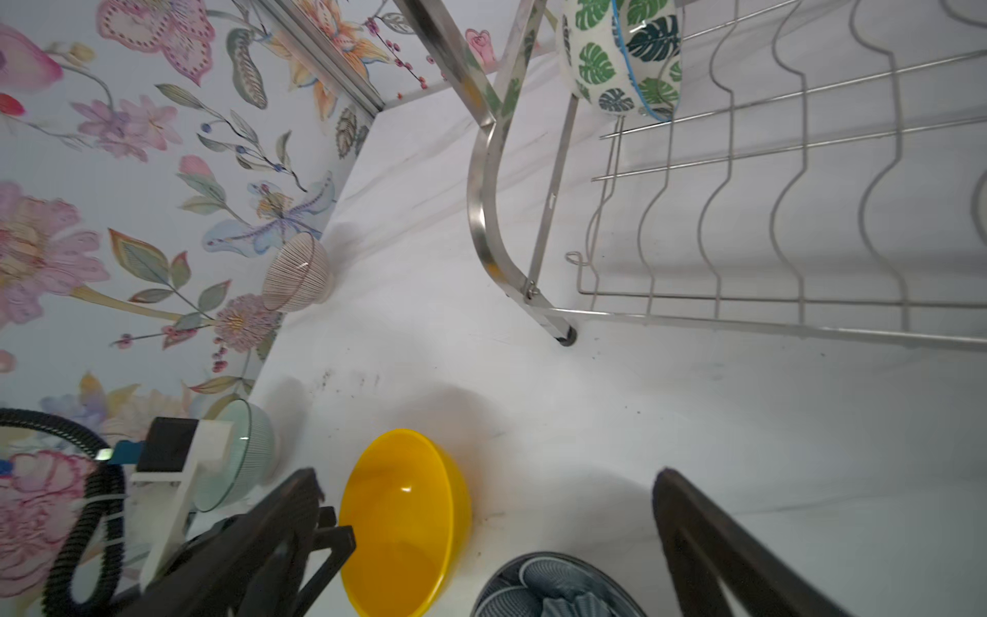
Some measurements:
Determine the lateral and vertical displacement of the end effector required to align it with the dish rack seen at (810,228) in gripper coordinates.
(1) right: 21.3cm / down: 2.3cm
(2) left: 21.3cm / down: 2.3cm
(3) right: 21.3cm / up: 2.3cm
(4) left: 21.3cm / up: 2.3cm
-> 3
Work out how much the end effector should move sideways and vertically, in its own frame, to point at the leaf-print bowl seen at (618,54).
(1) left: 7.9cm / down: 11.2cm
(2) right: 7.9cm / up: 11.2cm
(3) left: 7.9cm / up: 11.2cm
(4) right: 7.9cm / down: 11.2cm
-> 2
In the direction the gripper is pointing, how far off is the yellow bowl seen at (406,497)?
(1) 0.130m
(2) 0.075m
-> 1
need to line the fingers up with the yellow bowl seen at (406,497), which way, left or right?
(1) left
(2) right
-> 1
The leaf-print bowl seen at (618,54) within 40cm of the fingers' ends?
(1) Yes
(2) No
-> 1
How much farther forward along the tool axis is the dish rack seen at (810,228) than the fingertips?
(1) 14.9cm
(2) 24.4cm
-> 1
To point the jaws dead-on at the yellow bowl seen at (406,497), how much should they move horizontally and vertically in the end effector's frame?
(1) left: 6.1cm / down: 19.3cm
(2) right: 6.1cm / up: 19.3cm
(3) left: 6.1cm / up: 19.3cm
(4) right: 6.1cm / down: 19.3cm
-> 1
